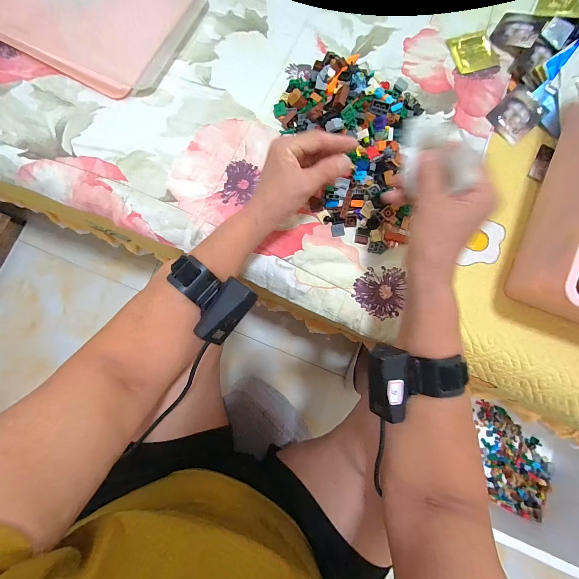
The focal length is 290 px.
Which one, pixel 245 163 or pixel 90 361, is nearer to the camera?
pixel 90 361

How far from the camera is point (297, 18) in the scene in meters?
0.45

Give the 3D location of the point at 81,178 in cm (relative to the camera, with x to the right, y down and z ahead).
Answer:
(-28.6, -15.3, 39.7)

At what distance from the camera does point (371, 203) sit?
385mm

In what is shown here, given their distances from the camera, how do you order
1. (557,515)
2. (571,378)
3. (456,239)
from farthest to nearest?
(557,515)
(571,378)
(456,239)

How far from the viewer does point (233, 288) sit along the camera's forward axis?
0.952ft

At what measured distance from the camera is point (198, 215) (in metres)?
0.39

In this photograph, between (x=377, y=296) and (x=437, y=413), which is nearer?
(x=437, y=413)

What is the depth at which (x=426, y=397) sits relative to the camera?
0.27 m

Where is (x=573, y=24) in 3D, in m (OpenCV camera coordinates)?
(0.421, -0.393, 0.428)

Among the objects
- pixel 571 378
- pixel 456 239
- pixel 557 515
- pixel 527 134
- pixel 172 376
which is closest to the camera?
pixel 456 239

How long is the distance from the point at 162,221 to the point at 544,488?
107.8cm

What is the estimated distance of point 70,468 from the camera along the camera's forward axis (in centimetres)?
20.1

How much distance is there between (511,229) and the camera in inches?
15.60

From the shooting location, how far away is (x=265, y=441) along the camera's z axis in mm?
542

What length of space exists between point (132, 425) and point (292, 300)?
0.23 metres

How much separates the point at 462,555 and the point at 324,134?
393mm

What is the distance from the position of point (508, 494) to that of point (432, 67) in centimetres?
98.1

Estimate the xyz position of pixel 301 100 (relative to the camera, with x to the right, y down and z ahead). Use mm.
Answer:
(17, -270, 411)

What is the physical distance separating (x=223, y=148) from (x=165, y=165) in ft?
0.27

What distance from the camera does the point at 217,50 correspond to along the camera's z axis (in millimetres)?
429

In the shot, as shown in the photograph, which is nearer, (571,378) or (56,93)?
(571,378)

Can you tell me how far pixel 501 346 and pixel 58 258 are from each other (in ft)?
3.54
